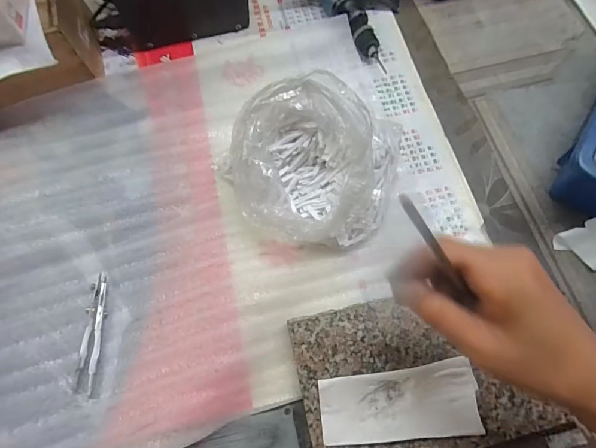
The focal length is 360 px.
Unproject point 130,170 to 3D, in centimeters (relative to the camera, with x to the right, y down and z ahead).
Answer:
(-18.9, -6.0, 40.2)

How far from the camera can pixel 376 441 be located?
0.291 metres

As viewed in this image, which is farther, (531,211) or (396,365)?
(531,211)

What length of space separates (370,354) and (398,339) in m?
0.029

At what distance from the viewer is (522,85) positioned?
45.7 centimetres

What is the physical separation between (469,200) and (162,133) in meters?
0.362

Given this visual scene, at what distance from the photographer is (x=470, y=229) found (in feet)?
1.260

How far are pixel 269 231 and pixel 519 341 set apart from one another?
21.5 cm

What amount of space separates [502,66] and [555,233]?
0.229 metres

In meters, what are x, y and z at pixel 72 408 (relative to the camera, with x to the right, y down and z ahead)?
(-0.207, 0.168, 0.327)

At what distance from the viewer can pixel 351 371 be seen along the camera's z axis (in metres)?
0.312

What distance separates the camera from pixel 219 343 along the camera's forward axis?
327 millimetres

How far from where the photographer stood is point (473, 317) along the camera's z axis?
0.202 m

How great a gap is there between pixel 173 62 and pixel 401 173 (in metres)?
0.328

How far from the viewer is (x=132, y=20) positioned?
0.448m

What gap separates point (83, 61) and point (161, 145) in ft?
0.415

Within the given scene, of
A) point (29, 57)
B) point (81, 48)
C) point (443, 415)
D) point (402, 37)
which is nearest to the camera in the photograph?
point (443, 415)

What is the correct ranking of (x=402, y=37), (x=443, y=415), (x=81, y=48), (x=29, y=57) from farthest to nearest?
1. (x=402, y=37)
2. (x=81, y=48)
3. (x=29, y=57)
4. (x=443, y=415)

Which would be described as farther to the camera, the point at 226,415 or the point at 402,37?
the point at 402,37

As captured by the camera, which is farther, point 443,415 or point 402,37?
point 402,37

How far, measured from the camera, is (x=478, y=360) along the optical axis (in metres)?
0.199

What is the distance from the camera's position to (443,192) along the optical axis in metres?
0.401

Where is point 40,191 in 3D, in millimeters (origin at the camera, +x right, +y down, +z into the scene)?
(-280, -35, 388)
